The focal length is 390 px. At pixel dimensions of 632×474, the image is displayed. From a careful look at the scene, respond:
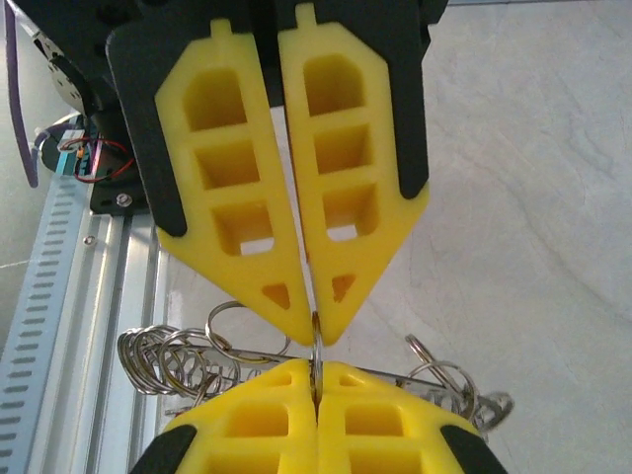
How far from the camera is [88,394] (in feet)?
0.99

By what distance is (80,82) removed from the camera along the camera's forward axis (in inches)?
12.08

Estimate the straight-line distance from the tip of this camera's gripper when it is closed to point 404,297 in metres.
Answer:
0.26

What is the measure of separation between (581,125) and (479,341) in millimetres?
307

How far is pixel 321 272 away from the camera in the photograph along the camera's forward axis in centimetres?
7.6

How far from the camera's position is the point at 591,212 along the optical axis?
0.39 metres

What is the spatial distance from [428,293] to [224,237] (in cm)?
29.9

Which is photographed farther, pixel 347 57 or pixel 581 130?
pixel 581 130

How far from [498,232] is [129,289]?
1.149 feet

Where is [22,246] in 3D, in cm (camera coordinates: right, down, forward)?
(-27.4, 0.8, 36.3)

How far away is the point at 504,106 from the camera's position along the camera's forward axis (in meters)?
0.47

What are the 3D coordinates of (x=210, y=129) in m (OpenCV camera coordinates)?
(-0.018, -0.020, 0.071)

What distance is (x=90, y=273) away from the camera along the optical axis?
35.0 cm

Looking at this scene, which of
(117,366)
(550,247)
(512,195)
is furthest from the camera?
(512,195)

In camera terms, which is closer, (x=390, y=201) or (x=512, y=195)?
(x=390, y=201)

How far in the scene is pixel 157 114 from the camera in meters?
0.07

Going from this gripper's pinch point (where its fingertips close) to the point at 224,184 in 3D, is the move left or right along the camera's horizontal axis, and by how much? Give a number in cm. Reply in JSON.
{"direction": "left", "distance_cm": 1.9}

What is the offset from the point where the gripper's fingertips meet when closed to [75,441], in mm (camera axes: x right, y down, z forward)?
(-176, 116, 192)

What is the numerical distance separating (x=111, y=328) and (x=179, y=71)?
12.40 inches

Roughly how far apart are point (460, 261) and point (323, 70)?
327mm

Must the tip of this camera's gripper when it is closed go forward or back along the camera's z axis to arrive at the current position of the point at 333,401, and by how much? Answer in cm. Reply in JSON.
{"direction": "back", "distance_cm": 2.1}

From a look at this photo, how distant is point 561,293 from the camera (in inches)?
13.69

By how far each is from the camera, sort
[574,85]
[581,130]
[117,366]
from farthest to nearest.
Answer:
1. [574,85]
2. [581,130]
3. [117,366]

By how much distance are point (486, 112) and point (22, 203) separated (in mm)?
518

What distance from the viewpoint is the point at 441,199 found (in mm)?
396

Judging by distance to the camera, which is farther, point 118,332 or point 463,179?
point 463,179

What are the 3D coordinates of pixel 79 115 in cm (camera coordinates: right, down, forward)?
(-26.9, -14.3, 44.6)
